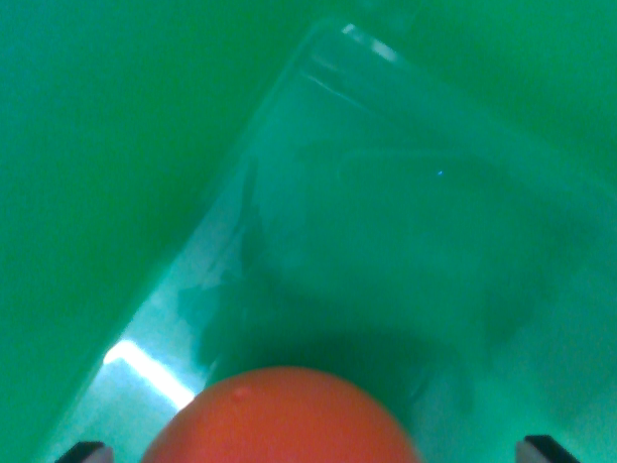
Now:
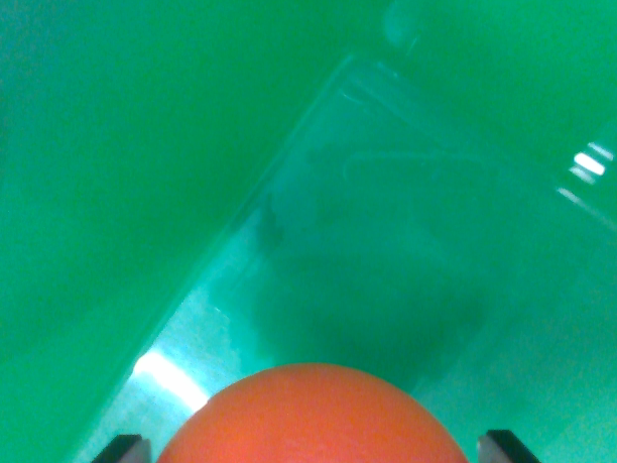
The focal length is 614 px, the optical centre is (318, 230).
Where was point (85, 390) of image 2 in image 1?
[32, 402]
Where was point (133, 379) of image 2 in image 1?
[93, 387]
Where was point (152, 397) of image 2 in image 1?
[115, 408]
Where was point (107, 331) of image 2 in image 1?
[51, 331]
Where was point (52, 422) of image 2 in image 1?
out of view
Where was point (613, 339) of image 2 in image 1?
out of view
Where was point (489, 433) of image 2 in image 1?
on the gripper
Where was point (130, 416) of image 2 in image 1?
[91, 429]
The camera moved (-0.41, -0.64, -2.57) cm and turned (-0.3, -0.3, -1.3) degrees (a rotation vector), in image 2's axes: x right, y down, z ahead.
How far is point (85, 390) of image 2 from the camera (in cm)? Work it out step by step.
In image 1: (32, 402)
Lens distortion: small
Corrected for the turn = (32, 402) rotated by (0.3, 0.3, 1.3) degrees = (33, 392)
Disparity in x = 33 − 85 = -52 px
Pixels from centre = 33 − 318 = -285 px
Depth = (focal length × move right − pixels from centre × move ahead) / disparity = (614 × (-0.41) − (-285) × (-2.57)) / (-52) = (-251.74 − 732.45) / (-52) = -984.19 / (-52) = 18.9 cm
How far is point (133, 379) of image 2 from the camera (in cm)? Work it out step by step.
In image 1: (93, 387)
Lens distortion: small
Corrected for the turn = (93, 387) rotated by (0.3, 0.3, 1.3) degrees = (93, 378)
Disparity in x = 93 − 133 = -40 px
Pixels from centre = 93 − 318 = -225 px
Depth = (focal length × move right − pixels from centre × move ahead) / disparity = (614 × (-0.41) − (-225) × (-2.57)) / (-40) = (-251.74 − 578.25) / (-40) = -829.99 / (-40) = 20.7 cm
